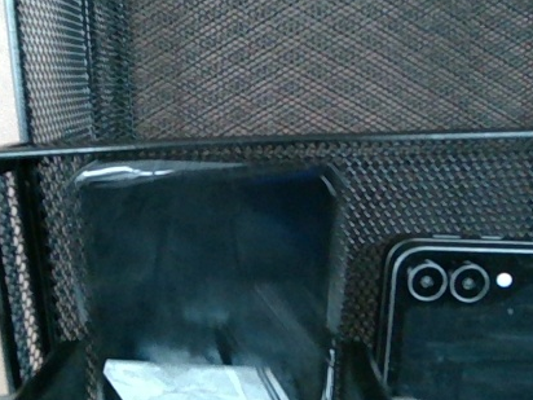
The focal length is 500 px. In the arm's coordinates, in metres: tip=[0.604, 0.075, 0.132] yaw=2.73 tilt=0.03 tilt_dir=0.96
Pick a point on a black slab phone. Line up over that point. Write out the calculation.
Black slab phone: at (207, 304)
Going straight down, the gripper lands at: (217, 360)
Gap right in the picture ~ -0.003 m
Gap up in the picture ~ 0.021 m
Picture right, in the arm's axes = (cos(yaw), sin(yaw)) = (cos(2.73), sin(2.73)) = (-0.916, 0.400)
Picture up, in the arm's axes = (-sin(yaw), cos(yaw)) = (-0.400, -0.916)
Move = gap right * picture right + gap up * picture up = -0.003 * (-0.916, 0.400) + 0.021 * (-0.400, -0.916) = (-0.006, -0.020) m
Target = tip + move = (0.604, 0.075) + (-0.006, -0.020) = (0.598, 0.055) m
Length of the move = sqrt((-0.006)**2 + (-0.020)**2) = 0.021 m
Lined up to begin with (within 0.02 m)? 0.021 >= 0.02, so no
